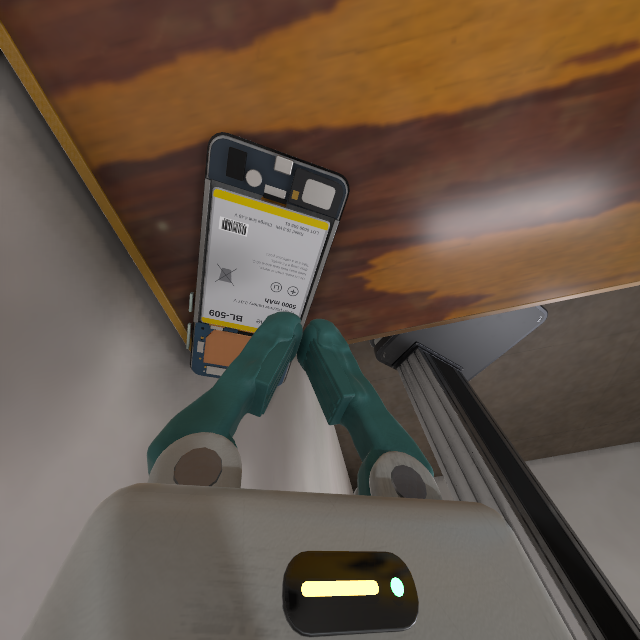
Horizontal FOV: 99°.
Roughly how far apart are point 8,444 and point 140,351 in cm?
7.7

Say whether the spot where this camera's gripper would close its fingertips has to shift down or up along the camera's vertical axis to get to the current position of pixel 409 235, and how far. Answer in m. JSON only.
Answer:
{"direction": "up", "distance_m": 0.058}

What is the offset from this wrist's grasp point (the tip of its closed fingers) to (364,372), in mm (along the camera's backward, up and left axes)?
(-1172, -245, -223)

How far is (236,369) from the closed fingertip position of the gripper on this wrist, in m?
0.042

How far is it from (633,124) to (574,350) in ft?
5.282

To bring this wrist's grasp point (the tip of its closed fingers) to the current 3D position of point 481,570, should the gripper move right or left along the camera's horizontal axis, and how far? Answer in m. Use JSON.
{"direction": "right", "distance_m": 0.035}

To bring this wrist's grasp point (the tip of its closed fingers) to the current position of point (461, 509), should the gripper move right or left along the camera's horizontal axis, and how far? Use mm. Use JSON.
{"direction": "right", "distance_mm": 36}

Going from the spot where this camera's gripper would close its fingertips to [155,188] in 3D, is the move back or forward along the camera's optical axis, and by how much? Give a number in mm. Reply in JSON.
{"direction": "forward", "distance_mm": 18}

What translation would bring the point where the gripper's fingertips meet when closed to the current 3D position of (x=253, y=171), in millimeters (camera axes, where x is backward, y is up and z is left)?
(-12, 80, 24)

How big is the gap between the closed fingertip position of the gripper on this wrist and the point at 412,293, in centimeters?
10.1

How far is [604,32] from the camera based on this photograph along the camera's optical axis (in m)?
0.120

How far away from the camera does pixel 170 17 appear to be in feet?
0.355

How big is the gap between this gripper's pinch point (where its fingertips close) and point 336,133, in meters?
0.101

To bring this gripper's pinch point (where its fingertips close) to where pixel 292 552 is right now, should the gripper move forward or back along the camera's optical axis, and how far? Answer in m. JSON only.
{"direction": "back", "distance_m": 0.085}

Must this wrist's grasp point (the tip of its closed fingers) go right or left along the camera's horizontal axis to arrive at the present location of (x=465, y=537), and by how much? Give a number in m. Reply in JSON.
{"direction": "right", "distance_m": 0.034}

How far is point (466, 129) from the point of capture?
0.447 ft

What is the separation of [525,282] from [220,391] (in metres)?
0.210

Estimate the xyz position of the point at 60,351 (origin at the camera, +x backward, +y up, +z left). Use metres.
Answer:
(-0.121, -0.014, 0.116)

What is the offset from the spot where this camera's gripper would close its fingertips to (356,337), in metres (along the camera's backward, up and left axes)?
(-0.083, -0.007, -0.037)

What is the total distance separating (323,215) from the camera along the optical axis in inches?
5.97
